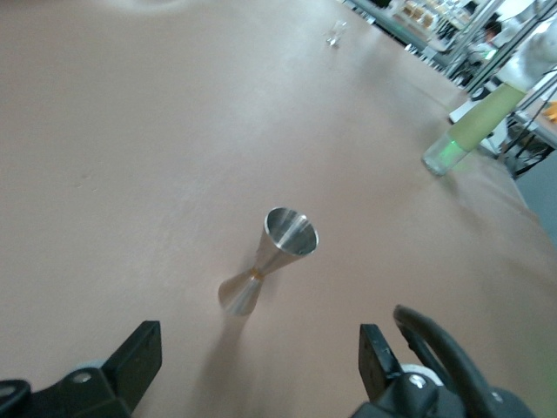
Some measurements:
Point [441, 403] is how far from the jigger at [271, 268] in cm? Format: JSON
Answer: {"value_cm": 19.9}
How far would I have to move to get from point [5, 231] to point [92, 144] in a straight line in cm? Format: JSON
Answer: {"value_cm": 13.7}
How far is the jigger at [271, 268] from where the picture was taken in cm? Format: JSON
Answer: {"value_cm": 29.1}
